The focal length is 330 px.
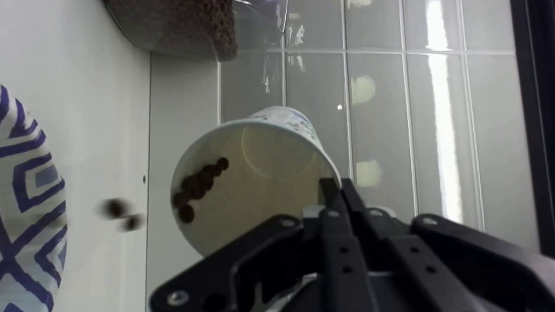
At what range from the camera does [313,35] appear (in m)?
0.53

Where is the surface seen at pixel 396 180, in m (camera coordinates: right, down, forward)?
(0.187, 0.039, 0.515)

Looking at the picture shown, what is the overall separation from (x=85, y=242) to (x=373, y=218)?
10.34 inches

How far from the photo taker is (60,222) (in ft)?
0.62

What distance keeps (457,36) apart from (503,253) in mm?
550

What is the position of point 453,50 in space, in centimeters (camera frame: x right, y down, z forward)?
(29.2, -17.5, 54.3)

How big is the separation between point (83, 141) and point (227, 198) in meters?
0.16

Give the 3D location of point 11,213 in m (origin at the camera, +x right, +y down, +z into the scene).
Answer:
(-0.140, 0.030, 0.172)

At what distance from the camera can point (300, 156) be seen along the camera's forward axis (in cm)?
22.5

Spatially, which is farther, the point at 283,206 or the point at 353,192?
the point at 283,206

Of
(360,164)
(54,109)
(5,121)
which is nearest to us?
(5,121)

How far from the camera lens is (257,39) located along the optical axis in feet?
1.70

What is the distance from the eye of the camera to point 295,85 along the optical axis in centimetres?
51.9

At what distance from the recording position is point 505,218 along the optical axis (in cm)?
52.4

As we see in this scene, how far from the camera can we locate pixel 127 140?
38.5 centimetres

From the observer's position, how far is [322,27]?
53.0 cm

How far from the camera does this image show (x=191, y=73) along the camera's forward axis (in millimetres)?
487

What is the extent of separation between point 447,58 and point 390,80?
105mm

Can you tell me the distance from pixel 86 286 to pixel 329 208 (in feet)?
0.85

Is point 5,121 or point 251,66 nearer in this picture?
point 5,121

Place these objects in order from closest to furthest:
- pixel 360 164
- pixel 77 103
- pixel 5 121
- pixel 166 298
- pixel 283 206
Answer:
pixel 166 298 → pixel 5 121 → pixel 283 206 → pixel 77 103 → pixel 360 164

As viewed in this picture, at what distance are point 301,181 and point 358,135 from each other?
12.55 inches
